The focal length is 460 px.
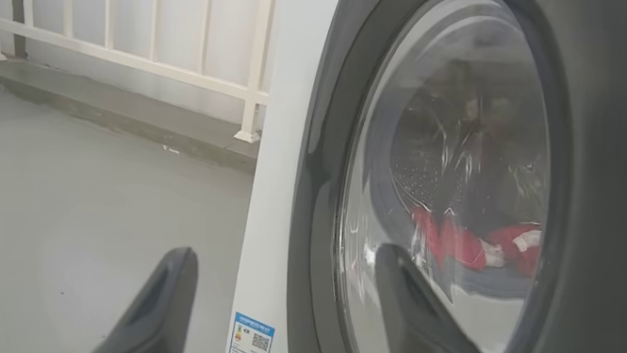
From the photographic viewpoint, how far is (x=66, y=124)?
152.2 centimetres

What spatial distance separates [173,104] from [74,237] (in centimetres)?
68.4

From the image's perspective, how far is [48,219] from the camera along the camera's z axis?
1.030 m

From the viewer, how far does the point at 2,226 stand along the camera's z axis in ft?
3.199

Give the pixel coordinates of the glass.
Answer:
[474, 242]

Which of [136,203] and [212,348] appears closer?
[212,348]

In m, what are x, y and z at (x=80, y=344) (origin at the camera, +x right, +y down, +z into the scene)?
(-0.389, 0.283, 0.731)

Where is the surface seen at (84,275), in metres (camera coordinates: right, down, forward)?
(-0.459, 0.199, 0.882)

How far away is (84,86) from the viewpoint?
1571 mm

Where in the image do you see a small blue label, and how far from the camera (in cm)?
[251, 341], 70.3 cm

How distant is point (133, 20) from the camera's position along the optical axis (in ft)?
4.658

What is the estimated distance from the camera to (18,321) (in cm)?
74.5

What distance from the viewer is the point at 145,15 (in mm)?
1405

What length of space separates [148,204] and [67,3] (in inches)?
31.58

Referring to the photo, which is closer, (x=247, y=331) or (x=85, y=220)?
(x=247, y=331)

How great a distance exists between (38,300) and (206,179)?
62.1cm

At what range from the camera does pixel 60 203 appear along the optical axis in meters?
1.097

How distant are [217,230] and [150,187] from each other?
277 mm

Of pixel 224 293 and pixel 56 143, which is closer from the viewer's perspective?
pixel 224 293
